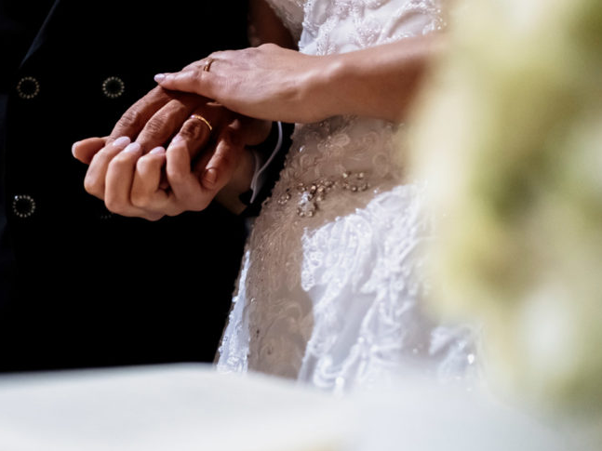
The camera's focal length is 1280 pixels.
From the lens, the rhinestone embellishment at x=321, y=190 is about 125 cm away.
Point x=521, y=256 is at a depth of 59 cm.
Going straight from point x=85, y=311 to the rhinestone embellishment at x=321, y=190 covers 38 cm.
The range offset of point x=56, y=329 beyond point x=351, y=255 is 30 cm.
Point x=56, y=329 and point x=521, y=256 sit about 96 cm from each other.
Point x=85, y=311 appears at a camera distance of 150 cm.
